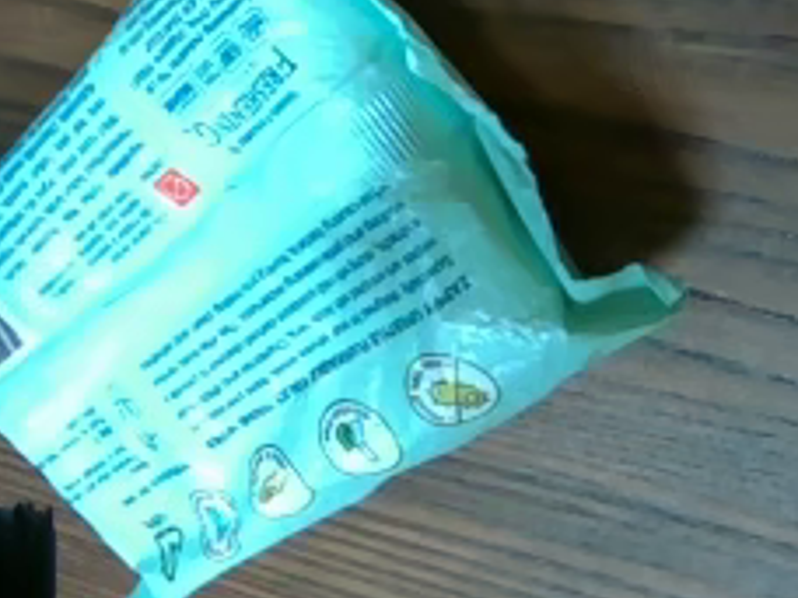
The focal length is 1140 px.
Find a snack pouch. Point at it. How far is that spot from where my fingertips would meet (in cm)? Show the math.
Where the fingertips would meet: at (520, 572), depth ≈ 9.5 cm
Snack pouch: at (257, 288), depth ≈ 15.3 cm
Forward = object depth - fingertip depth = 15.3 - 9.5 = 5.8 cm
Right of the fingertips ≈ -3.6 cm
Down from the fingertips ≈ -1.7 cm
Straight-line distance = sqrt(forward^2 + right^2 + down^2) = sqrt(5.8^2 + (-3.6)^2 + (-1.7)^2) = 7.0 cm
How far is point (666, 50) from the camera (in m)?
0.145
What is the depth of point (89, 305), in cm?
16.8
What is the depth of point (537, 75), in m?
0.152
